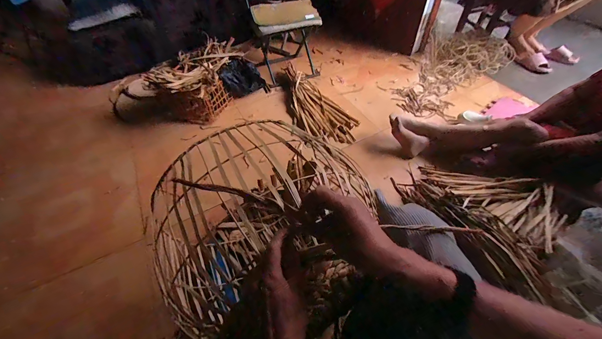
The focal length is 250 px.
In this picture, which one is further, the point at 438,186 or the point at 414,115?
the point at 414,115

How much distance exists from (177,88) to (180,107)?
0.211 metres

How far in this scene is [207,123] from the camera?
140.7 centimetres

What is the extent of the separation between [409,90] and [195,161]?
1371 millimetres

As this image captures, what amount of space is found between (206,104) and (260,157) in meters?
0.955

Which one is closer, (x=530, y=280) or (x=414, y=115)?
(x=530, y=280)

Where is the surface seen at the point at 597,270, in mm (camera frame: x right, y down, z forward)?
(769, 263, 657)

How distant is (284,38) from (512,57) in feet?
4.947

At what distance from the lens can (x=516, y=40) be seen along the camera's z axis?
1682 millimetres

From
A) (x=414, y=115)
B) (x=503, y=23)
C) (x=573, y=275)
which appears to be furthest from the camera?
(x=503, y=23)

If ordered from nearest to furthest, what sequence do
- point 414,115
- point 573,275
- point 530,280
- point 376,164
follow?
1. point 573,275
2. point 530,280
3. point 376,164
4. point 414,115

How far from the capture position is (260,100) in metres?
1.503

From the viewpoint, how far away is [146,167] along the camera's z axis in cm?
121.3

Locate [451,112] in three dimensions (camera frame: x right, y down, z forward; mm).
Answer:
(823, -309, 1382)

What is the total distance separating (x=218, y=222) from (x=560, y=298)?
35.56 inches

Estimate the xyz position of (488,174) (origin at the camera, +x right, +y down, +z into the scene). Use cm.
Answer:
(83.5, 2.3, 112.9)

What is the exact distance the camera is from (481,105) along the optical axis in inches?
55.26

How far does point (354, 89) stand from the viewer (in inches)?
59.95

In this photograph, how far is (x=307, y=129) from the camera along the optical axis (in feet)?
4.272

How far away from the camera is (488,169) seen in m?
1.121

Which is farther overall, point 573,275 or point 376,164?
point 376,164

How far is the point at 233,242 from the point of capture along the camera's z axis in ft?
1.291

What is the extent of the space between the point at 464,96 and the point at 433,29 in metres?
0.491
